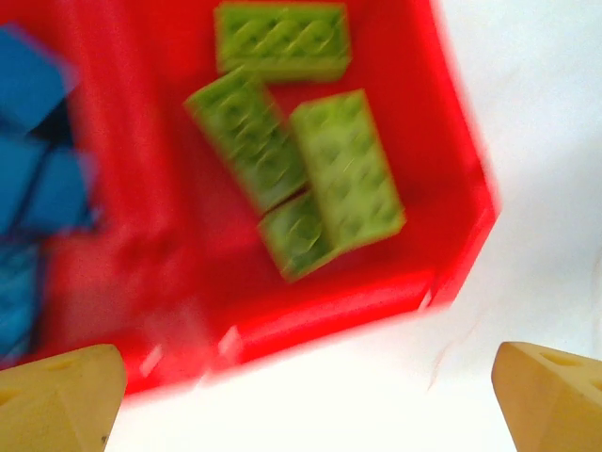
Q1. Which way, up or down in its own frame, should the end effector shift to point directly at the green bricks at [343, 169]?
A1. up

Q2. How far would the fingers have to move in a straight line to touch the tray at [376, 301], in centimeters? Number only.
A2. 7.3

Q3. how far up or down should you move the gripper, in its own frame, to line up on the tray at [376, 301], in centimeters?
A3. down: 2.7

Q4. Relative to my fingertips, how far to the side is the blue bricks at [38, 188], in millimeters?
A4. left: 107

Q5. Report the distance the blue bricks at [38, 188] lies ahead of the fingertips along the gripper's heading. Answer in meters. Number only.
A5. 0.068

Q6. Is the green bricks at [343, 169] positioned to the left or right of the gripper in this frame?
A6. right

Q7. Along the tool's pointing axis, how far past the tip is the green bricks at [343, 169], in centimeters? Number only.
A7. 8.9

